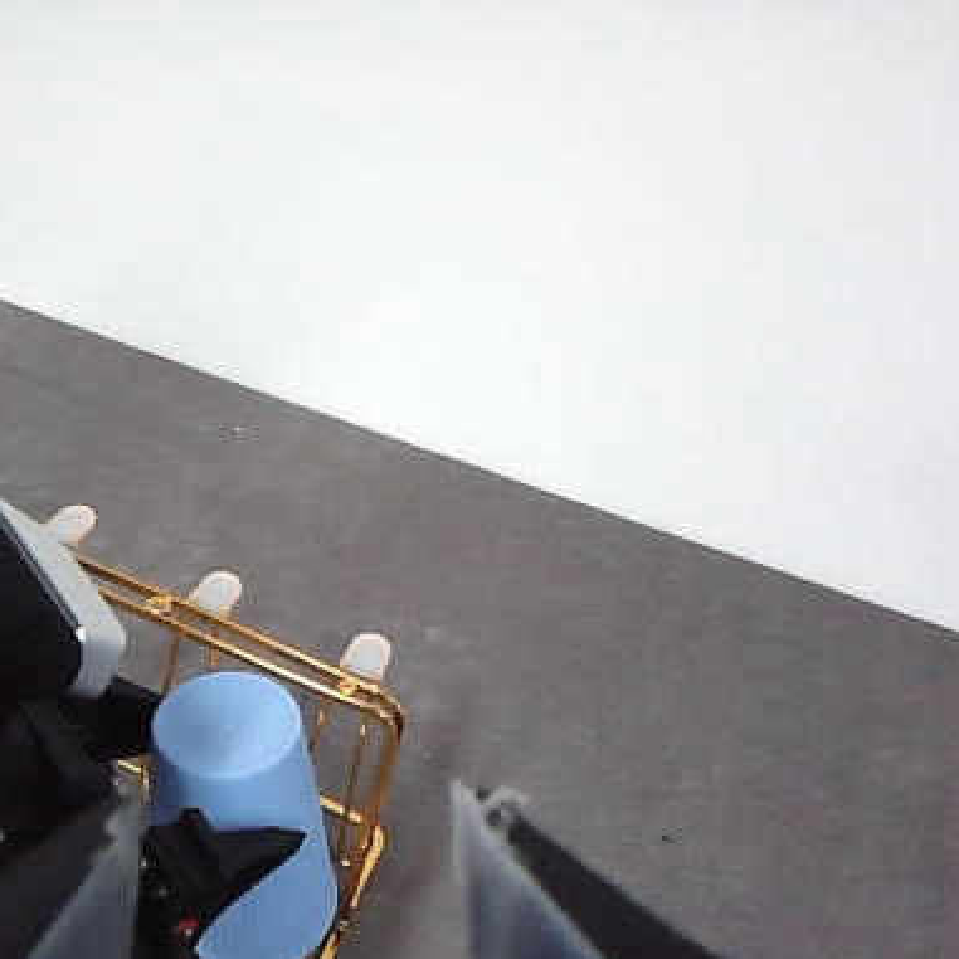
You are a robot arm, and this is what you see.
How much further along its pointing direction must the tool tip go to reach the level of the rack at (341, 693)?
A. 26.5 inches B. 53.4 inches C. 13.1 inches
C. 13.1 inches
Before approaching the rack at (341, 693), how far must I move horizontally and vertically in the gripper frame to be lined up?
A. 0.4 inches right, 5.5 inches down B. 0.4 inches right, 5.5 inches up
A. 0.4 inches right, 5.5 inches down
